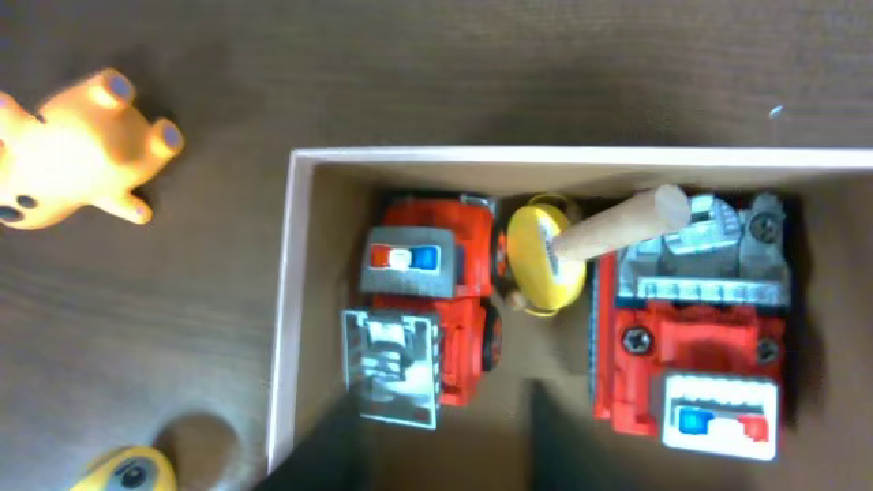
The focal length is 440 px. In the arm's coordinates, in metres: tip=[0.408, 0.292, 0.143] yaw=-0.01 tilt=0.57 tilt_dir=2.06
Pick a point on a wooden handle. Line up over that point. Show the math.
Wooden handle: at (652, 213)
Going straight down, the gripper lands at: (516, 326)
Offset right in the image ~ 0.055 m
Offset up in the image ~ 0.048 m
Image right, in the arm's axes = (cos(yaw), sin(yaw)) = (cos(-0.01), sin(-0.01)) = (1.000, -0.010)
Image up, in the arm's axes = (-sin(yaw), cos(yaw)) = (0.010, 1.000)
Move = offset right * image right + offset up * image up = 0.055 * (1.000, -0.010) + 0.048 * (0.010, 1.000) = (0.055, 0.047) m
Target = tip + move = (0.408, 0.292) + (0.055, 0.047) = (0.463, 0.339) m
Length of the move = sqrt(0.055**2 + 0.047**2) = 0.072 m
Lined up to begin with (within 0.02 m)? 0.072 >= 0.02, so no
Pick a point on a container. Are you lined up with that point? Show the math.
Container: at (471, 456)
Going straight down, the gripper lands at: (516, 326)
Offset right in the image ~ -0.025 m
Offset up in the image ~ -0.072 m
Image right, in the arm's axes = (cos(yaw), sin(yaw)) = (cos(-0.01), sin(-0.01)) = (1.000, -0.010)
Image up, in the arm's axes = (-sin(yaw), cos(yaw)) = (0.010, 1.000)
Move = offset right * image right + offset up * image up = -0.025 * (1.000, -0.010) + (-0.072) * (0.010, 1.000) = (-0.026, -0.072) m
Target = tip + move = (0.408, 0.292) + (-0.026, -0.072) = (0.382, 0.220) m
Length of the move = sqrt((-0.026)**2 + (-0.072)**2) = 0.077 m
Lined up (within 0.02 m)? 0.077 >= 0.02, so no
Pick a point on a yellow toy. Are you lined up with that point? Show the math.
Yellow toy: at (83, 150)
Going straight down, the gripper lands at: (516, 326)
Offset right in the image ~ -0.257 m
Offset up in the image ~ 0.102 m
Image right, in the arm's axes = (cos(yaw), sin(yaw)) = (cos(-0.01), sin(-0.01)) = (1.000, -0.010)
Image up, in the arm's axes = (-sin(yaw), cos(yaw)) = (0.010, 1.000)
Move = offset right * image right + offset up * image up = -0.257 * (1.000, -0.010) + 0.102 * (0.010, 1.000) = (-0.256, 0.105) m
Target = tip + move = (0.408, 0.292) + (-0.256, 0.105) = (0.152, 0.397) m
Length of the move = sqrt((-0.256)**2 + 0.105**2) = 0.277 m
Lined up (within 0.02 m)? 0.277 >= 0.02, so no
